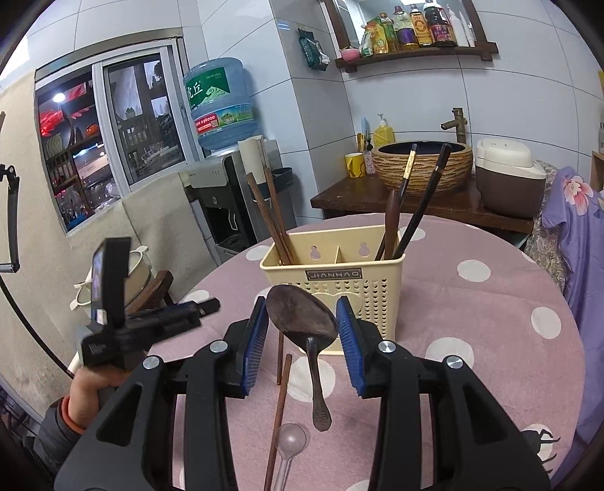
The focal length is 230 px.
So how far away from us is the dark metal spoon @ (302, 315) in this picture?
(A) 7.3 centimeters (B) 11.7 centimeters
B

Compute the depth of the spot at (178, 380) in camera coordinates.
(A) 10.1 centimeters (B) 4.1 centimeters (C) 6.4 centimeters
C

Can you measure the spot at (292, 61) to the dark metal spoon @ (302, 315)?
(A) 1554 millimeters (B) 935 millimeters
B

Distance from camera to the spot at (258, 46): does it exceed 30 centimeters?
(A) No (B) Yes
B

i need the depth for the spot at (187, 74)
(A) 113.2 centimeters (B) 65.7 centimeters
B

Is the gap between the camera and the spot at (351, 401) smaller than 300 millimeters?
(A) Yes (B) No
A

